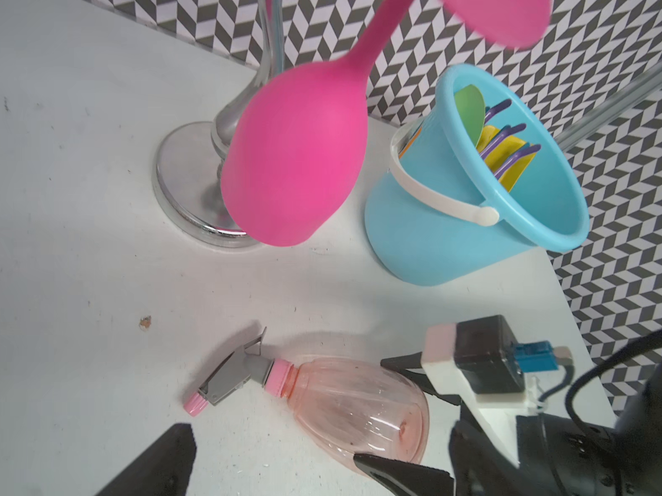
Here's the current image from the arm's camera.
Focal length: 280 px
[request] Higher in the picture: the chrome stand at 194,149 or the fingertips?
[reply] the chrome stand at 194,149
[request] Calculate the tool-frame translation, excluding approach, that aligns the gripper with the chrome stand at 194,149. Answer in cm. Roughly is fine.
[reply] 12 cm to the left, 5 cm up
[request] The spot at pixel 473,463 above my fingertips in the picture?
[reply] no
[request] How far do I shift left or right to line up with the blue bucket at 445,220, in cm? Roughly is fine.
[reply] 15 cm to the right
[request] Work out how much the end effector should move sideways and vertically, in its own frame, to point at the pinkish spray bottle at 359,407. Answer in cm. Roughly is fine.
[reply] 5 cm to the right, 12 cm down
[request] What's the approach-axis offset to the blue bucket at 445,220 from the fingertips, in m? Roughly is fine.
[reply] roughly 0.21 m
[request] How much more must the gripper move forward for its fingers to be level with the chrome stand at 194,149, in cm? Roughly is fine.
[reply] roughly 27 cm
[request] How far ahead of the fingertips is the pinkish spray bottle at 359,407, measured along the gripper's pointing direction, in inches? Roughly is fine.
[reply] roughly 4 in
